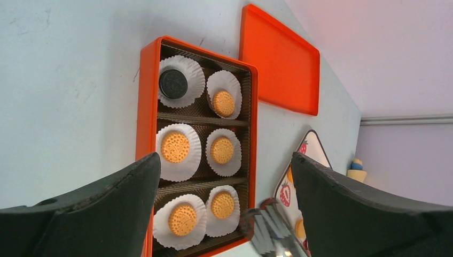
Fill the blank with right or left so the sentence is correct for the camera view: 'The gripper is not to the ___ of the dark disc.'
Left.

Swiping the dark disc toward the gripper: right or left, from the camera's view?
Right.

